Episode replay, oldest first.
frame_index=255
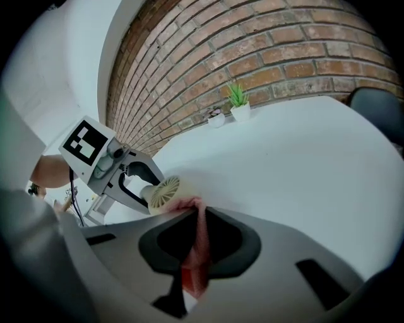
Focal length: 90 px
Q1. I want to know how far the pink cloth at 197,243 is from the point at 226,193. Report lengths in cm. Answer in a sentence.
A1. Measured in 3D, the distance from the pink cloth at 197,243 to the point at 226,193 is 7.5 cm.

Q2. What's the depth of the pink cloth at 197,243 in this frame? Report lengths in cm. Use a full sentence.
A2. The camera's distance to the pink cloth at 197,243 comes out to 9.0 cm.

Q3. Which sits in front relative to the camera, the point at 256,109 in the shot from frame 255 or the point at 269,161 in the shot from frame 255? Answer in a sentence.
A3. Between the point at 256,109 in the shot from frame 255 and the point at 269,161 in the shot from frame 255, the one that comes first in depth is the point at 269,161 in the shot from frame 255.

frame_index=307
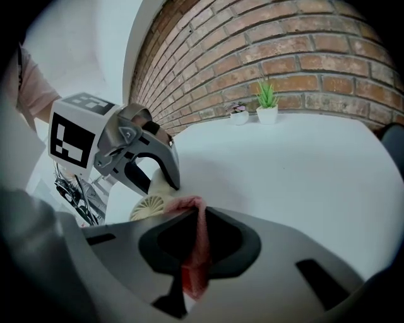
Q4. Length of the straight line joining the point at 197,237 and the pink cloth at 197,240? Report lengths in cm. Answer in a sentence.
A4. The real-world distance between the point at 197,237 and the pink cloth at 197,240 is approximately 0.4 cm.

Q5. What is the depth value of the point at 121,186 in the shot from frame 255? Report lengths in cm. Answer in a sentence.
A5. Measured from the camera, the point at 121,186 in the shot from frame 255 is 13.3 cm away.

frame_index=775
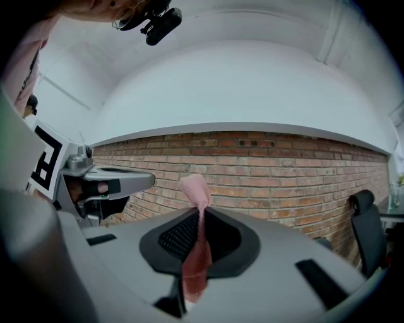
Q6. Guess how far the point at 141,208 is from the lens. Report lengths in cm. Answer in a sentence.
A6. The z-distance from the camera to the point at 141,208 is 60.7 cm.

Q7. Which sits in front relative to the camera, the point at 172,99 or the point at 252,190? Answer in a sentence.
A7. Measured from the camera, the closer of the point at 172,99 and the point at 252,190 is the point at 252,190.

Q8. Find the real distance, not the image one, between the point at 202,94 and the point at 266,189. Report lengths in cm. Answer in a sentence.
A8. A straight line from the point at 202,94 to the point at 266,189 would be 68.6 cm long.

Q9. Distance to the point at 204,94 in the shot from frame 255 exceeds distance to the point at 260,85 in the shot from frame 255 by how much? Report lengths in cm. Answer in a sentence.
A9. Relative to the camera, the point at 204,94 in the shot from frame 255 is deeper than the point at 260,85 in the shot from frame 255 by 11.1 cm.

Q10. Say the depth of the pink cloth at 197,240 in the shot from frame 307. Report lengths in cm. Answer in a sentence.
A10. The camera depth at the pink cloth at 197,240 in the shot from frame 307 is 8.7 cm.

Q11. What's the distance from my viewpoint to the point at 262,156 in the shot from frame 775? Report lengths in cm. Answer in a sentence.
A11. From the lens, the point at 262,156 in the shot from frame 775 is about 50.0 cm away.

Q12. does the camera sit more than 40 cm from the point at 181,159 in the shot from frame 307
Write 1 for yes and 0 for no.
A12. 0

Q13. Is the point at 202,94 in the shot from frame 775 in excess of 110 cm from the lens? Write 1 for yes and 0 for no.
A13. 0

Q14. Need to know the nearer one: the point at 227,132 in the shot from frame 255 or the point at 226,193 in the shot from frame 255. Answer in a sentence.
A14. Comparing the point at 227,132 in the shot from frame 255 with the point at 226,193 in the shot from frame 255, the nearer to the camera is the point at 226,193 in the shot from frame 255.

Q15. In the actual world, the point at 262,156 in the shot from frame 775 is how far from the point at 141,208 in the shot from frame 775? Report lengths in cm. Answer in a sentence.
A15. The distance separating the point at 262,156 in the shot from frame 775 and the point at 141,208 in the shot from frame 775 is roughly 91.6 cm.

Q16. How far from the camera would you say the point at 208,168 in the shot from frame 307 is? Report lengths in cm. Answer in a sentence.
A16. Measured from the camera, the point at 208,168 in the shot from frame 307 is 19.1 cm away.

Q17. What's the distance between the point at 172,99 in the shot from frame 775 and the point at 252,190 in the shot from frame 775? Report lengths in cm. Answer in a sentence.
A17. The vector from the point at 172,99 in the shot from frame 775 to the point at 252,190 in the shot from frame 775 has a length of 79.5 cm.

